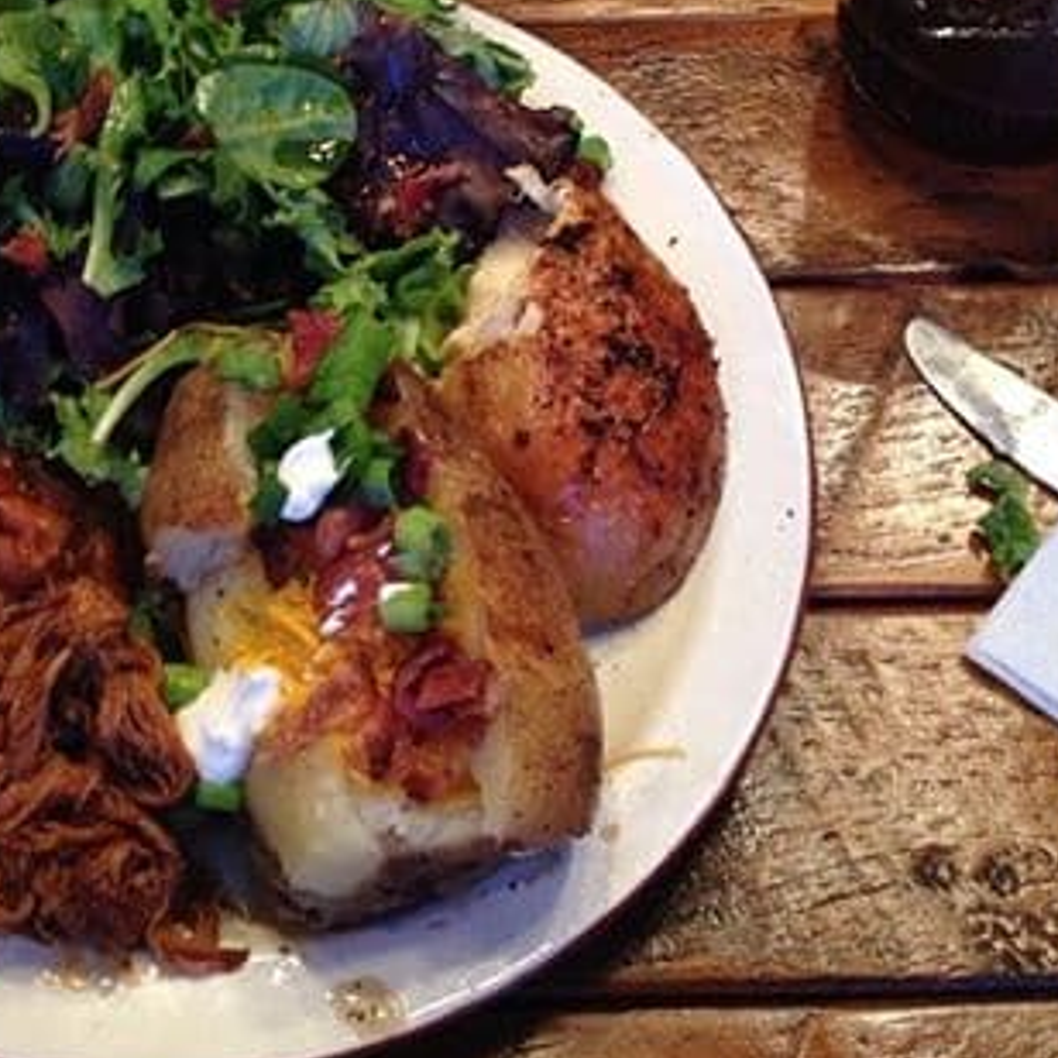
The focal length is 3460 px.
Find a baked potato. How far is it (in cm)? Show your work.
Location: (362, 685)
Edge pixels: (197, 369), (499, 857)
Size in the image = √((499 - 197)² + (857 - 369)²) = 574 px
Real size ≈ 11.8 cm
Distance from the camera = focal length × real size / size in the image = 3460 × 11.8 / 574 = 71.1 cm
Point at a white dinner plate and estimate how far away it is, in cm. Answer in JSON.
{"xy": [300, 977], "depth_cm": 72.6}
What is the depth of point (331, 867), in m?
0.709
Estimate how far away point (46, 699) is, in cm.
74.0
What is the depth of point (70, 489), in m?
0.801
